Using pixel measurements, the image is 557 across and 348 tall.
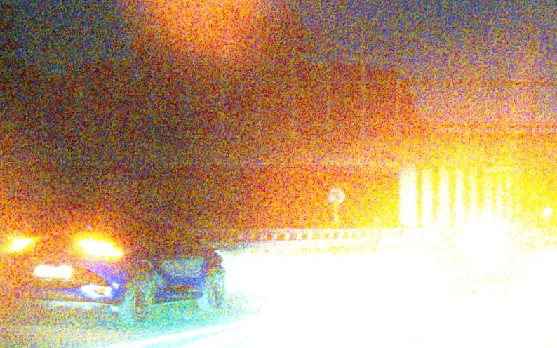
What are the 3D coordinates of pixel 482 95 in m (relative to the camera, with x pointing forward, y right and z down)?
(65.64, 11.89, -4.41)

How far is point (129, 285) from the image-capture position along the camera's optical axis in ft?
54.1

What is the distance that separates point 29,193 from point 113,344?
61228 mm

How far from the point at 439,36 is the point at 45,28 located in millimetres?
22355

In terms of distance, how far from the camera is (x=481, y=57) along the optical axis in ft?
216

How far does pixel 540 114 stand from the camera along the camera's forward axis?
6540 cm

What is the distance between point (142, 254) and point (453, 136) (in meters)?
52.3

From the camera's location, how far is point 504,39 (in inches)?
2588

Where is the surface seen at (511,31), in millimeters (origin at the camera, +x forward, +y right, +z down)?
(65869, 13615, -7993)

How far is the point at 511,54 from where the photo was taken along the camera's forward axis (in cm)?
6560

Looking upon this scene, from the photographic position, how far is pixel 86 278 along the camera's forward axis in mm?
15490

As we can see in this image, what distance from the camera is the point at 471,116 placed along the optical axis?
6561 centimetres

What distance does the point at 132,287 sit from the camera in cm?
1662

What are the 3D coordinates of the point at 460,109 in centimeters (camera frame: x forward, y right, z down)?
(6572, 1063, -359)

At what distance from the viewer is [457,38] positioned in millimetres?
65943

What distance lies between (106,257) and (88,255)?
0.35 m

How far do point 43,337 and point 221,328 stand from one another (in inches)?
110
